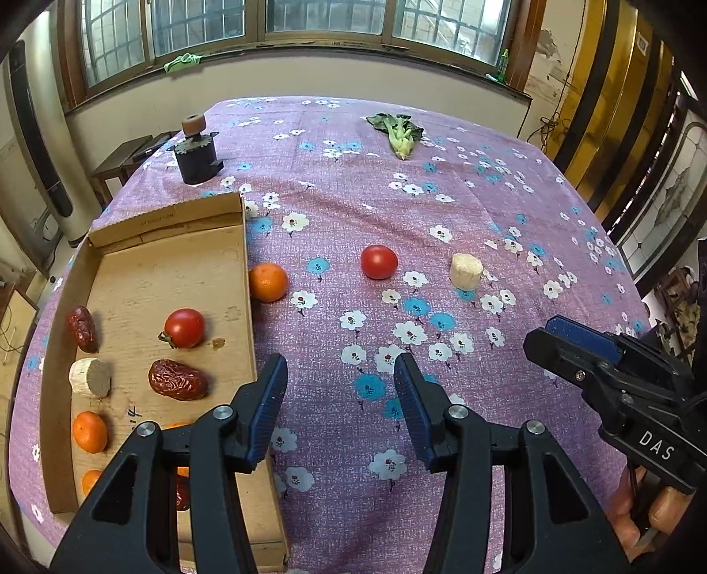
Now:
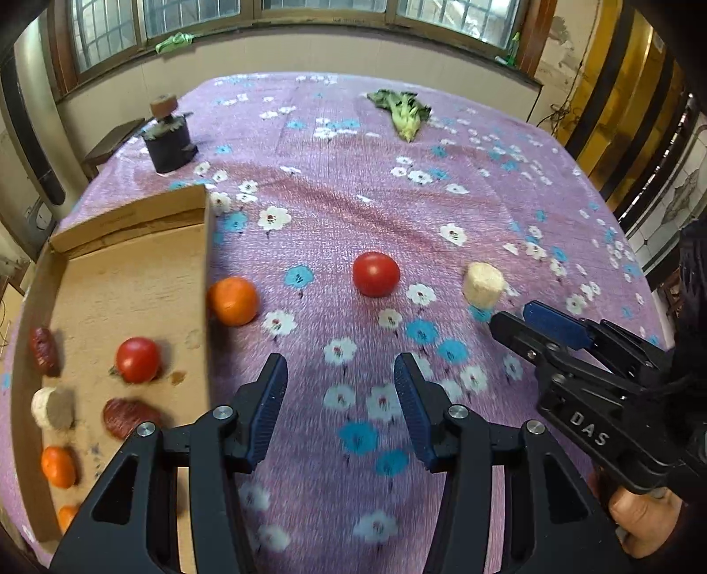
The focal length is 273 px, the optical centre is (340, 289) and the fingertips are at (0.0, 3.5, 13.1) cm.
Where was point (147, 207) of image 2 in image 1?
[185, 209]
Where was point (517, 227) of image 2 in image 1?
[496, 227]
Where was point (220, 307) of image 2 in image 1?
[258, 285]
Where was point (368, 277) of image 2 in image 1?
[373, 264]
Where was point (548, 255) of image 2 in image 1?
[524, 249]
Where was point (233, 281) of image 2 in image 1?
[268, 266]
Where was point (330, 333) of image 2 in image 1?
[344, 307]
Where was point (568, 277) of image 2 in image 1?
[544, 267]
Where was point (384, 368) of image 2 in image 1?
[388, 333]
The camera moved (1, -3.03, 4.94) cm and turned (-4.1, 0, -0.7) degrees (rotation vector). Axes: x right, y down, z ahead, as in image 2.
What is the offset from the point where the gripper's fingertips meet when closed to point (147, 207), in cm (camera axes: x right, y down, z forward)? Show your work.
Same point in image 1: (185, 209)
Lens distortion: too large to triangulate
Depth by eye ≈ 18.3 cm
Right of the camera ≈ -16.4 cm
Down from the camera ≈ -7.1 cm
From the fingertips = (right, down, depth) − fingertips = (-16.4, -7.1, 18.3) − (0.0, 3.5, 13.1) = (-16.4, -10.6, 5.2) cm
Between the fingers? no
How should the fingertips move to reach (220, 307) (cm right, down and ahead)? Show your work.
Same point in image 1: (258, 285)
Lens distortion: small
Corrected for the turn = (258, 285) rotated by (4.1, 0, 0.7) degrees = (258, 264)
Disparity in y = 264 − 307 = -43 px
Pixels from centre = 264 − 289 = -25 px
Depth = (focal length × move down − pixels from centre × move ahead) / disparity = (273 × (-3.03) − (-25) × 4.94) / (-43) = (-827.19 − (-123.5)) / (-43) = -703.69 / (-43) = 16.4 cm
Right of the camera ≈ -7.6 cm
Down from the camera ≈ 1.2 cm
From the fingertips = (right, down, depth) − fingertips = (-7.6, 1.2, 16.4) − (0.0, 3.5, 13.1) = (-7.6, -2.3, 3.3) cm
Between the fingers? no
